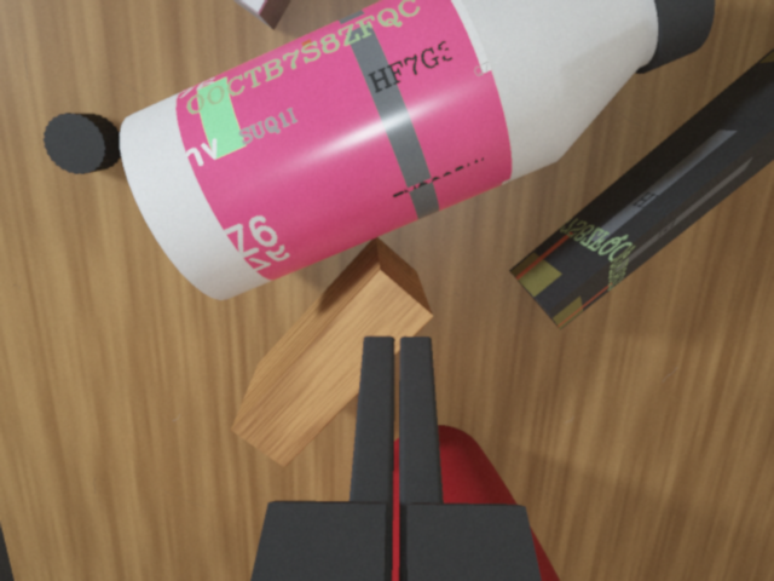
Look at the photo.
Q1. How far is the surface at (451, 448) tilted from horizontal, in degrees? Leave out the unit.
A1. 82

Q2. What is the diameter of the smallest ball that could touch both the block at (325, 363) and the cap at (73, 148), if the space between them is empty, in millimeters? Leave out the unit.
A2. 78

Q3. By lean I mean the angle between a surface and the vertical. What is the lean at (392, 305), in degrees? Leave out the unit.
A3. 90

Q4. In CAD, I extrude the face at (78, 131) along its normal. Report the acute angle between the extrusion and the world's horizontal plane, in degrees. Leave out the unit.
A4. 90

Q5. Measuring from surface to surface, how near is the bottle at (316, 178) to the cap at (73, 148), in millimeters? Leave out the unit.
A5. 18

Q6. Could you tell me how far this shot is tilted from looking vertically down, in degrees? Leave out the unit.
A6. 18

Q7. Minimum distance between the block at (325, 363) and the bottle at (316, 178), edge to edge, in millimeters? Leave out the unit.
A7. 6

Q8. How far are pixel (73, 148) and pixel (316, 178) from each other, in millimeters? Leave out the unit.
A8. 86

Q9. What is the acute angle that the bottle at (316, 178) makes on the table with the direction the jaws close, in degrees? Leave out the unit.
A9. 23

